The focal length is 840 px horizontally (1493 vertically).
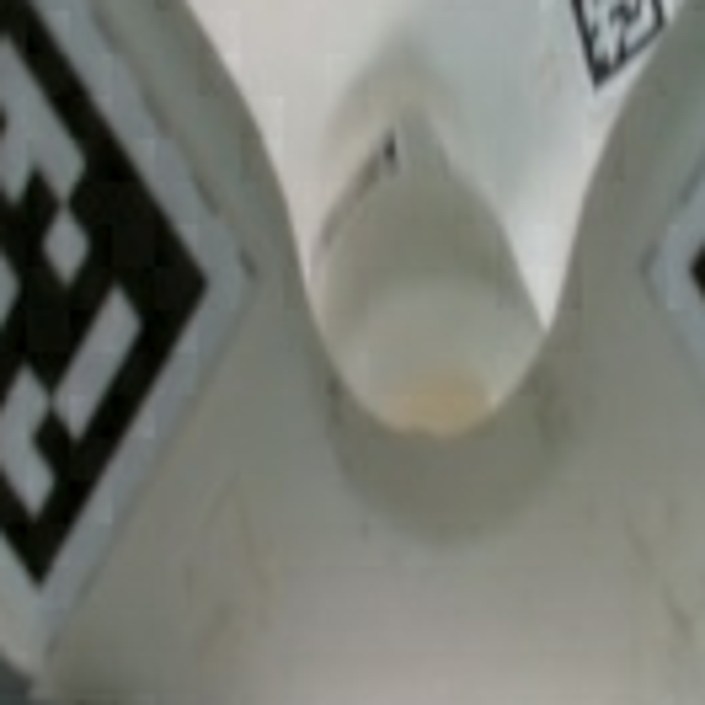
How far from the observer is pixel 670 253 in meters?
0.062

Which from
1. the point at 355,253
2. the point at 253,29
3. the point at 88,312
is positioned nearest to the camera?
the point at 88,312

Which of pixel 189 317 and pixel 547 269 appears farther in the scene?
pixel 547 269

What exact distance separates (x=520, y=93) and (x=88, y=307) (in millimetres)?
167

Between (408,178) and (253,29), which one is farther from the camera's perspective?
(253,29)

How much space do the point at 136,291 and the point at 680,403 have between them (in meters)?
0.042

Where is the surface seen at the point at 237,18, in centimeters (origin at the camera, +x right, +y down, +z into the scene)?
(-2.8, -4.6, 20.7)

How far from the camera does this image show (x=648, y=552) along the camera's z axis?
70mm

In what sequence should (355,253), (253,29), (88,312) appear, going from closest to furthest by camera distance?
(88,312), (355,253), (253,29)

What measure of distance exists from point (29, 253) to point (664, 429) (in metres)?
0.049

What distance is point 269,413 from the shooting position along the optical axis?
2.63 inches

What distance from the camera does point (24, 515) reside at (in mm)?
66

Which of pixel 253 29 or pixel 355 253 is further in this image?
pixel 253 29

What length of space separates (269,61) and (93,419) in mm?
151

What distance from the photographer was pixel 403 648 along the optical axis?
73 millimetres

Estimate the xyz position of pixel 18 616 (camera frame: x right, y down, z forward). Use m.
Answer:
(-0.027, 0.012, 0.069)

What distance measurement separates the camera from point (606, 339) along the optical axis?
0.065 metres

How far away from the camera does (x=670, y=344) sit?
6.4 cm

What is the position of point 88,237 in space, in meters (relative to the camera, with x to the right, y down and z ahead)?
(-0.019, -0.005, 0.062)

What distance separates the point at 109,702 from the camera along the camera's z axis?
0.072 metres

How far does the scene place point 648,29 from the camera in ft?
0.694

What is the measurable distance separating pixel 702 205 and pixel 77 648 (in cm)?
5.3

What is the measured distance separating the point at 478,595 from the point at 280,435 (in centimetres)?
1.9
